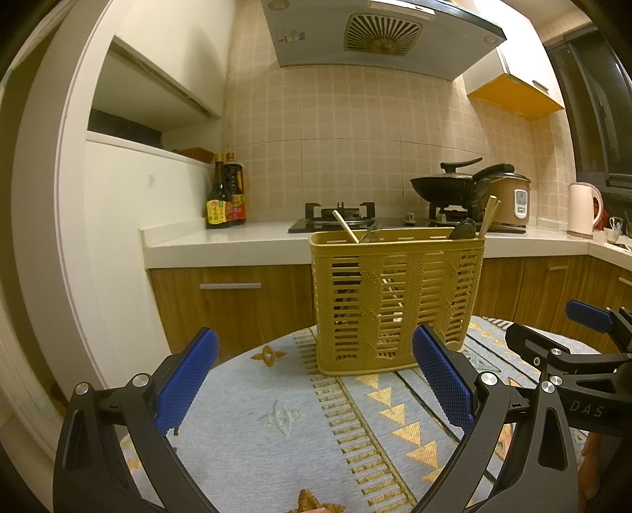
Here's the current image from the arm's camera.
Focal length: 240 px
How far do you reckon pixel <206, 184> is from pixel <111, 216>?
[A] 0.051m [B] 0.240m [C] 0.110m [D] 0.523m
D
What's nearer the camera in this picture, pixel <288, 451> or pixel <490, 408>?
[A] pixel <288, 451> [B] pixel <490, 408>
B
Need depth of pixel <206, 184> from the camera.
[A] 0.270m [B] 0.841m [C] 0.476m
B
